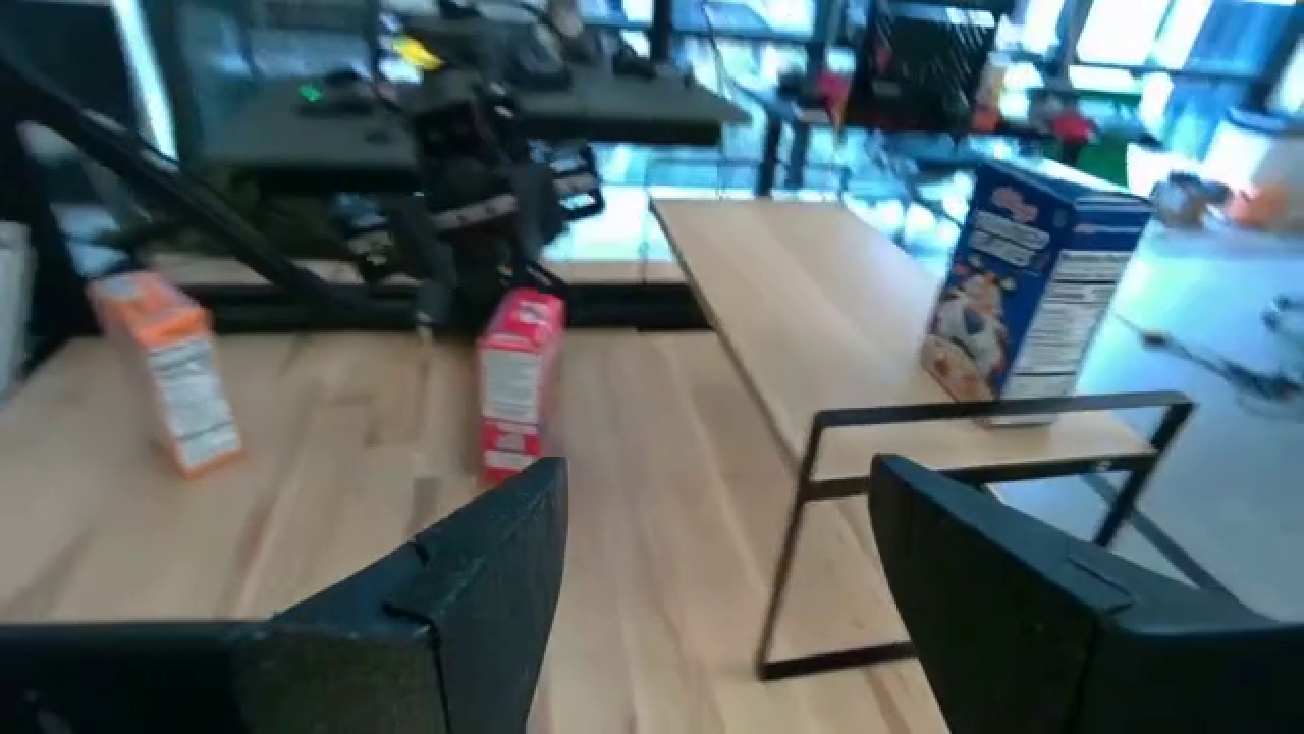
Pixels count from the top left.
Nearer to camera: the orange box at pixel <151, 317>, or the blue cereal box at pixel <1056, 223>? the blue cereal box
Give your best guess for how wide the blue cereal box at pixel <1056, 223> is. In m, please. 0.078 m
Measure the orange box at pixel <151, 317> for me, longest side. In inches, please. 5.5 in
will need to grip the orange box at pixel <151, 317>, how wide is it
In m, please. 0.052 m
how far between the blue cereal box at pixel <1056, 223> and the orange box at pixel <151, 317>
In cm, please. 51.4 cm
